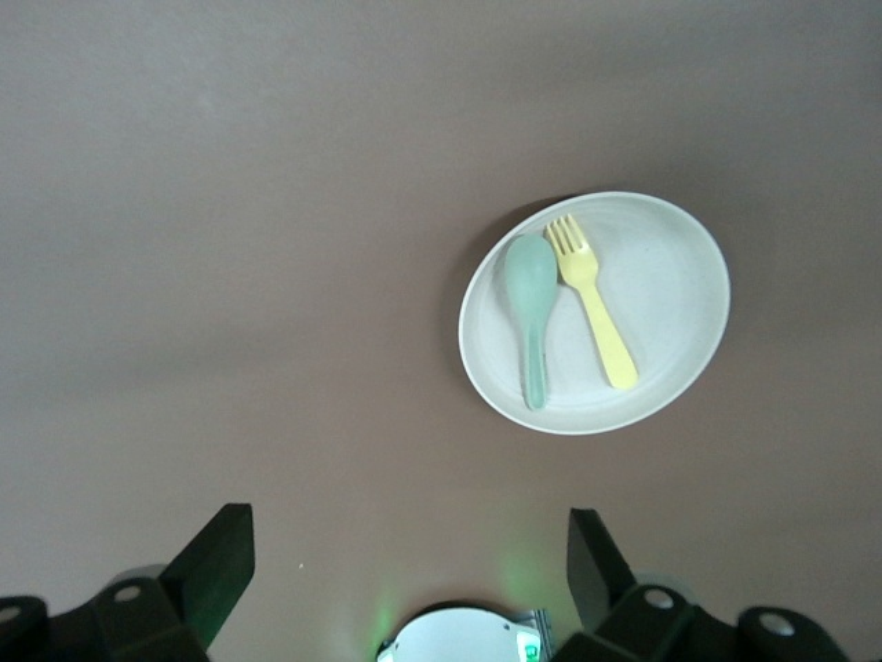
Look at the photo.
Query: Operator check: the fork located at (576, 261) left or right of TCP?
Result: right
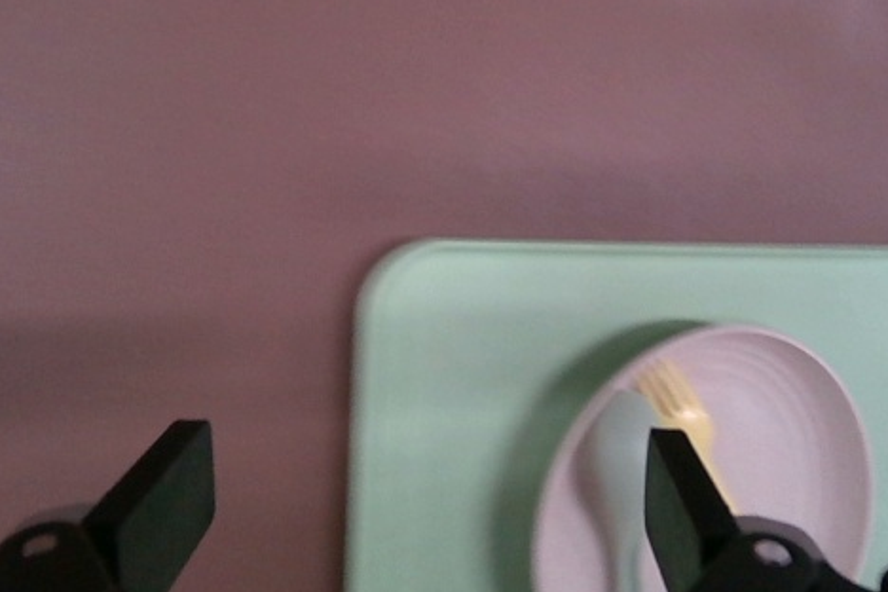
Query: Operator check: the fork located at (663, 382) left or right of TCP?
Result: right
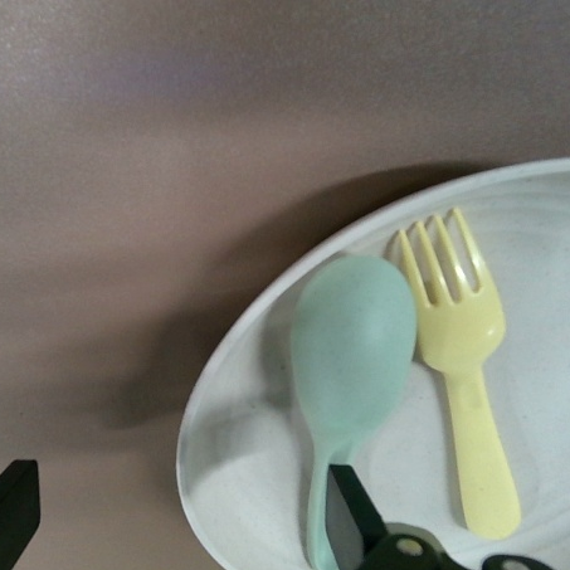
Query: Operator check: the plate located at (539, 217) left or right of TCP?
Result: right
